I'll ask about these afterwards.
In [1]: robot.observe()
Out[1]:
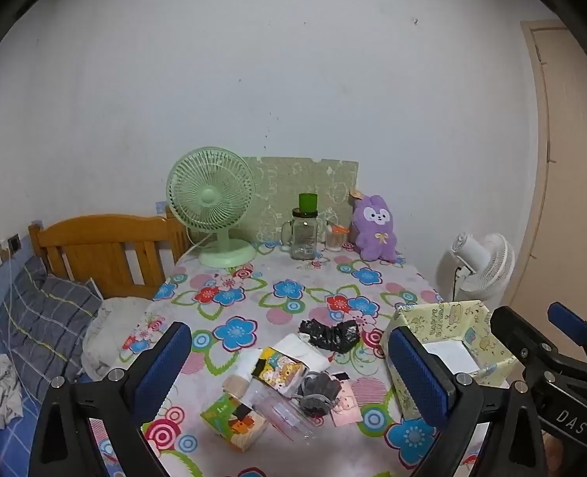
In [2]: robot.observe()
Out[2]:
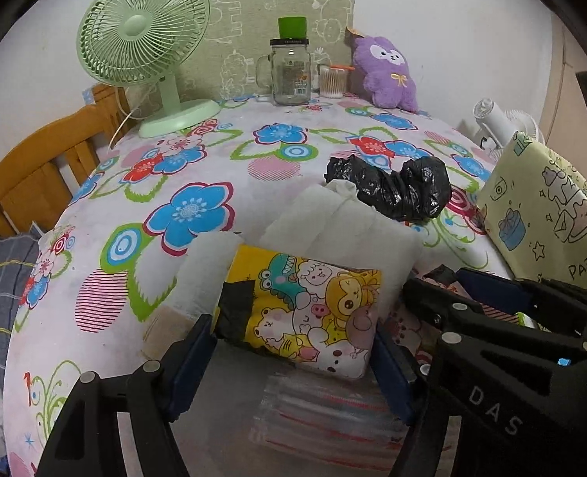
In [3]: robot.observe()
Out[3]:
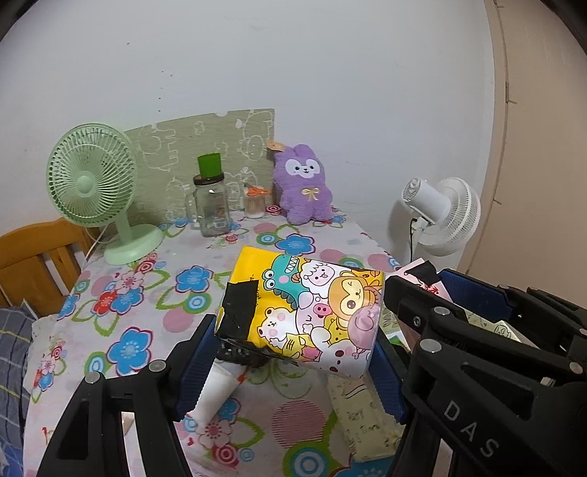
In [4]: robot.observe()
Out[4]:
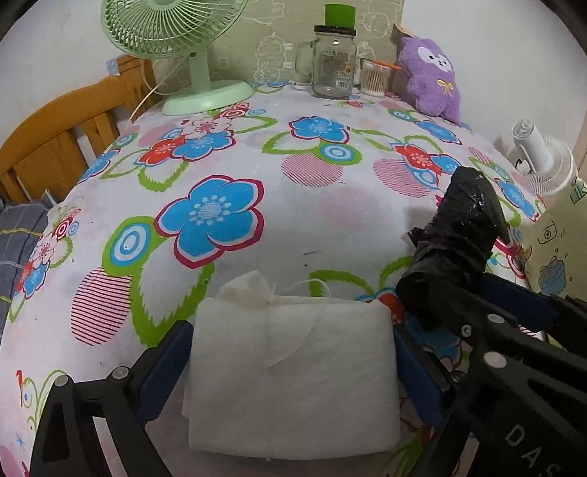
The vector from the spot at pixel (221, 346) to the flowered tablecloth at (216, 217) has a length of 10 cm.
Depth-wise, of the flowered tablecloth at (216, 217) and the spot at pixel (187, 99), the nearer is the flowered tablecloth at (216, 217).
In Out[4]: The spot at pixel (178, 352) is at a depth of 8 cm.
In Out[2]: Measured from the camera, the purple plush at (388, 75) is 40 cm away.
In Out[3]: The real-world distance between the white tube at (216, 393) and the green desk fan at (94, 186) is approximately 40 cm.
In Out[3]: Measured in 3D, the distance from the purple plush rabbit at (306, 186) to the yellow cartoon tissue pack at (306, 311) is 51 cm.
